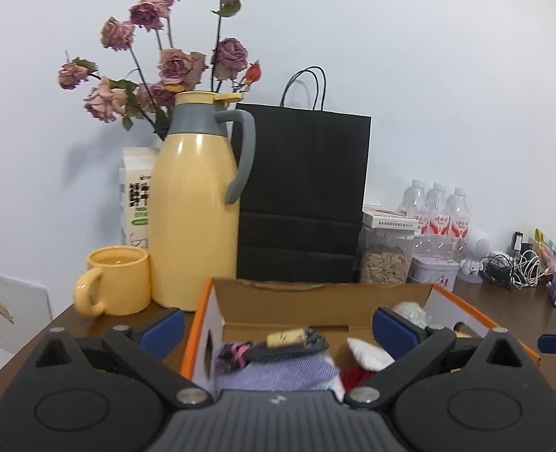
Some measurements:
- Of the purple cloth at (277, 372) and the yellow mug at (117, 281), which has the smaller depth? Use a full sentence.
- Between the purple cloth at (277, 372) and the yellow mug at (117, 281), the lens is nearest to the purple cloth.
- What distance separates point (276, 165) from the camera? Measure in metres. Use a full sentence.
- The depth of point (276, 165) is 0.529 metres.
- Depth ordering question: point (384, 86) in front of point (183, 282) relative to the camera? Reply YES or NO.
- NO.
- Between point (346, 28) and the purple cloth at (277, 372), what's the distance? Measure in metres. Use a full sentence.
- The straight-line distance between point (346, 28) and the purple cloth at (277, 372) is 0.701 metres.
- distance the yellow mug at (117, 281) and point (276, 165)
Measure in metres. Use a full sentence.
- The segment joining the yellow mug at (117, 281) and point (276, 165) has a length of 0.334 metres.
